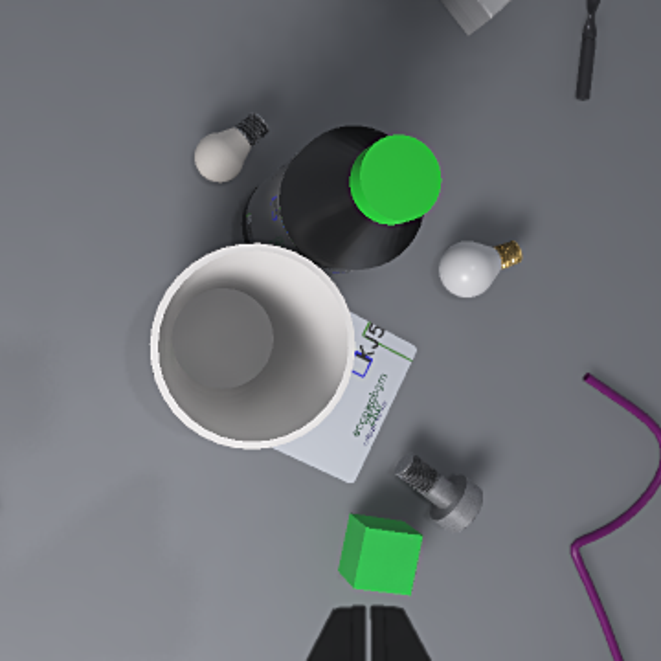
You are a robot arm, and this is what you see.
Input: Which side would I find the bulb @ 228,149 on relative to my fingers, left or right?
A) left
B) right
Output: A) left
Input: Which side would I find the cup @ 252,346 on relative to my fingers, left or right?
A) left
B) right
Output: A) left
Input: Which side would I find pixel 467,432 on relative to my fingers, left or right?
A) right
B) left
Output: A) right
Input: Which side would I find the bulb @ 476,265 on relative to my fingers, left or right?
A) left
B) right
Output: B) right
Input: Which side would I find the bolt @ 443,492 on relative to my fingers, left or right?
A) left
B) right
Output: B) right
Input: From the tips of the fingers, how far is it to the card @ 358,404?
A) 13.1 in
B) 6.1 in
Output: A) 13.1 in
